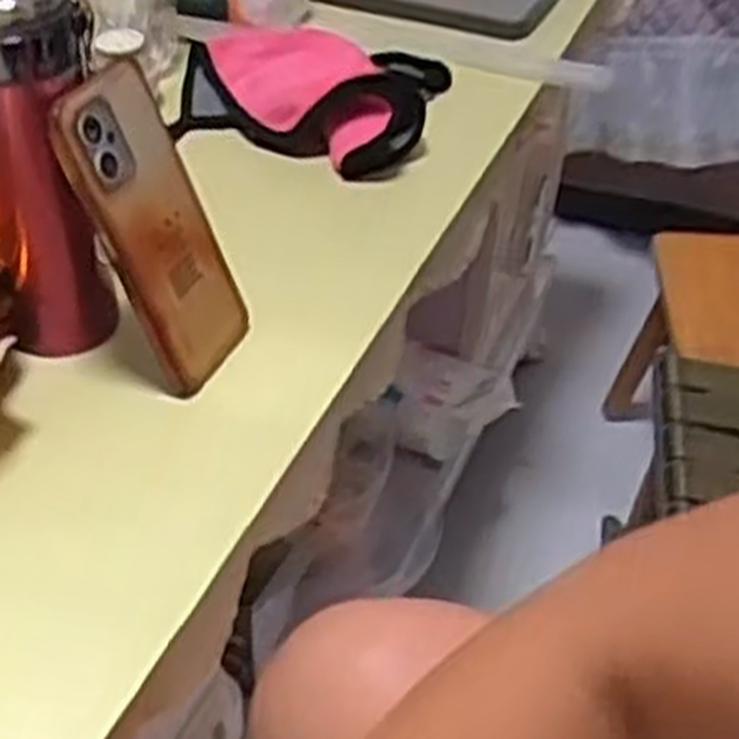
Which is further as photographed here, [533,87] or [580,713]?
[533,87]

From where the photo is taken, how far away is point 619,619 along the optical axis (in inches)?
15.19

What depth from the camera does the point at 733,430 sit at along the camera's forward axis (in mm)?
997

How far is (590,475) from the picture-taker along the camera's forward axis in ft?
4.57

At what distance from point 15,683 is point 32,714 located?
0.064 ft

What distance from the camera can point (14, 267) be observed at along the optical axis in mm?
636

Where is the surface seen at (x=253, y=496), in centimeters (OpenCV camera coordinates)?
(-5.9, 6.5, 60.4)

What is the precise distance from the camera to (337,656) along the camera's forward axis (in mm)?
531

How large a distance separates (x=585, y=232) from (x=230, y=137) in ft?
3.03

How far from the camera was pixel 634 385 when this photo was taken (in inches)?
54.05

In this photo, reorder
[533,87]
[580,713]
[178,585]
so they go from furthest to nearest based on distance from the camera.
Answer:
[533,87] > [178,585] > [580,713]

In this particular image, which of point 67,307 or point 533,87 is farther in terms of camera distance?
point 533,87

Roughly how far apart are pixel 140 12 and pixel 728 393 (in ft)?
1.87

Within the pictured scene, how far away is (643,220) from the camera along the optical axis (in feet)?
5.53

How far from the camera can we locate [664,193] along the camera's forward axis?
1.63 meters

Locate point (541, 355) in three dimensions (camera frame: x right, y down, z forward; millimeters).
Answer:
(213, -16, 1528)

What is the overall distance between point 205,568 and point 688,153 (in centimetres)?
114.1

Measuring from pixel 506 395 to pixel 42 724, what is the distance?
0.73 m

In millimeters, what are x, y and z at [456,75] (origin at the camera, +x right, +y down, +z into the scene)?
(64, -221, 931)

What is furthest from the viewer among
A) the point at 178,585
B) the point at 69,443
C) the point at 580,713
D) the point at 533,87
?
the point at 533,87

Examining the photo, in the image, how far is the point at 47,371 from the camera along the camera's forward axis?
64.8 cm

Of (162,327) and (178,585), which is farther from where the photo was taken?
(162,327)

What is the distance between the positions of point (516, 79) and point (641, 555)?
0.63 meters
